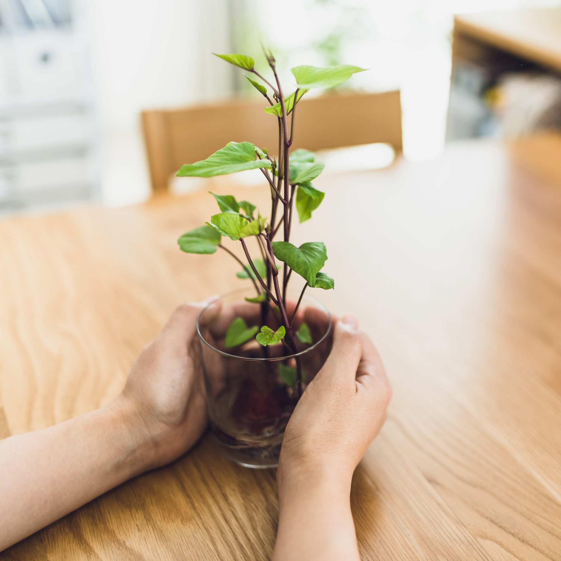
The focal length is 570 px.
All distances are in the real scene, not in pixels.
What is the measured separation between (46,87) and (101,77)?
72 cm

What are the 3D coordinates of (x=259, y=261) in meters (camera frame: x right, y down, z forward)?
(-0.02, -0.02, 0.54)

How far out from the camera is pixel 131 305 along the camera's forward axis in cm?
79

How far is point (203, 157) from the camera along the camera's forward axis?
1.16 meters

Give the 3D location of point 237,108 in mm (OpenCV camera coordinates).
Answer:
(-85, -344, 1138)

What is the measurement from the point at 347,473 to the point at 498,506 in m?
0.15

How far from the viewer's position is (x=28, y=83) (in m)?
2.32

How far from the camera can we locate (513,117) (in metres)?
1.77

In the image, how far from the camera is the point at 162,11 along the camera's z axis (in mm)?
2926

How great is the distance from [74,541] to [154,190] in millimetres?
794

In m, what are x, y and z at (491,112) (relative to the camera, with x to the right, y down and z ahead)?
(0.72, -0.57, 1.94)

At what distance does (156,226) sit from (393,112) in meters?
0.60

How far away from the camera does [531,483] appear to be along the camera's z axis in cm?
53

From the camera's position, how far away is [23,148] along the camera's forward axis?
2441mm

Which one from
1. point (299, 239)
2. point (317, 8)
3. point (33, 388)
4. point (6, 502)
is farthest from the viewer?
point (317, 8)

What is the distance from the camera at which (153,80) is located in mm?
3115

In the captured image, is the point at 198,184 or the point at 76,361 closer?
the point at 76,361

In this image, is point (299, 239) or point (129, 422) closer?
point (129, 422)

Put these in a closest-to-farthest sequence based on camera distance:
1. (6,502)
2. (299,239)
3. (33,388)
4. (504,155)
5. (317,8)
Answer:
1. (6,502)
2. (33,388)
3. (299,239)
4. (504,155)
5. (317,8)

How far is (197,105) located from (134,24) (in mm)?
2106

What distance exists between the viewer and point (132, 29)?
115 inches

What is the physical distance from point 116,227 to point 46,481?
1.87 ft
